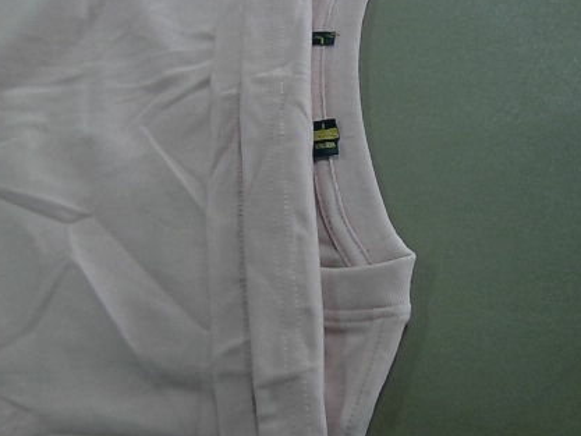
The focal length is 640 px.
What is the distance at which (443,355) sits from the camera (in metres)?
0.233

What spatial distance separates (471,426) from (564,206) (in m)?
0.089

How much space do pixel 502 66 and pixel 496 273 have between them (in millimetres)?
90

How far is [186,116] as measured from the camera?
28.9 centimetres

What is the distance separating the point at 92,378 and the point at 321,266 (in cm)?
9.8

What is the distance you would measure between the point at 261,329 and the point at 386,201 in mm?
70

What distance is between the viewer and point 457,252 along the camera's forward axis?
24.4cm

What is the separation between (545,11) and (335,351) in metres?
0.169

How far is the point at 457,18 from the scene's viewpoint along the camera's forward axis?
0.908ft

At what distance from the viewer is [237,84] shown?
0.287m

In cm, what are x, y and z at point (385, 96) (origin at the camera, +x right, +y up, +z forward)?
(4.1, 5.2, 27.3)

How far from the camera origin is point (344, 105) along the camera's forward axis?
0.275 metres

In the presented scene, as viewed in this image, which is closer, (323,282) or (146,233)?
(323,282)

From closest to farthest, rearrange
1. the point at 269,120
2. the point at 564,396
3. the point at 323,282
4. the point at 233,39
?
the point at 564,396 → the point at 323,282 → the point at 269,120 → the point at 233,39

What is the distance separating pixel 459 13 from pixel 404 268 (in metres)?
0.120

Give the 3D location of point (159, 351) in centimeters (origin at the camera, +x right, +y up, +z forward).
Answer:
(-5.0, -5.2, 25.6)

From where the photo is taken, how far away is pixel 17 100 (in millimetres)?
313

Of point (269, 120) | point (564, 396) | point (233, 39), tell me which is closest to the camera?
point (564, 396)

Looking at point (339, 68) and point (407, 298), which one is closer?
point (407, 298)

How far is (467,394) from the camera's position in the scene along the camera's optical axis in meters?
0.227

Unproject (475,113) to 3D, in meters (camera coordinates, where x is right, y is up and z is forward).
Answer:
(0.077, 0.043, 0.261)

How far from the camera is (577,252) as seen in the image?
0.234 meters
